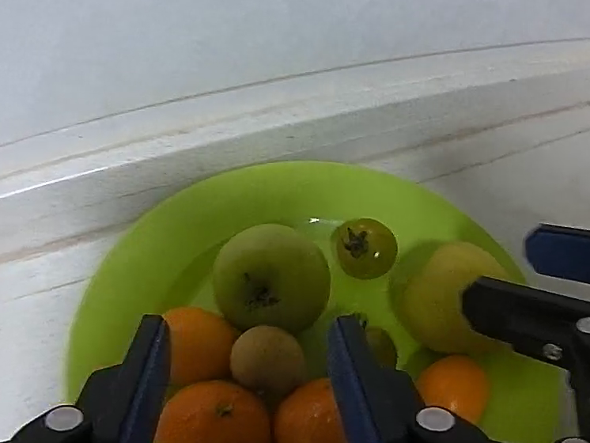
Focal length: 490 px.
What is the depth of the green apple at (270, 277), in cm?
20.2
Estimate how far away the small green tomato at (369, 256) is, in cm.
23.7
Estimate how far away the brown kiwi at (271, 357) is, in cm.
18.7
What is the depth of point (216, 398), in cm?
16.0
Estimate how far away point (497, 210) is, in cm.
27.7
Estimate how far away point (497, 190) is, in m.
0.289
